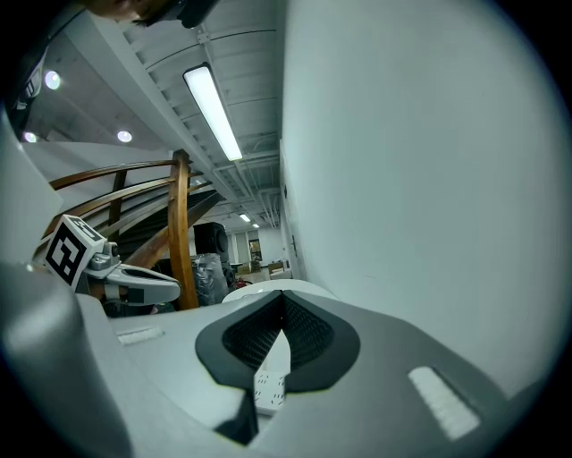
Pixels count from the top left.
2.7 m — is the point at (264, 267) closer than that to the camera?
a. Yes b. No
b
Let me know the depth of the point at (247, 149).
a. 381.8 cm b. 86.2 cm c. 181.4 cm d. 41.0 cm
c
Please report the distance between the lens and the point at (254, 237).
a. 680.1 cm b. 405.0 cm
b
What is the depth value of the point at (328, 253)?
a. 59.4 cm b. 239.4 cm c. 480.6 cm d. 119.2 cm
a
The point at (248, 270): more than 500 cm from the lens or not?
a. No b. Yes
a
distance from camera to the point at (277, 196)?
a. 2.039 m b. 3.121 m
b
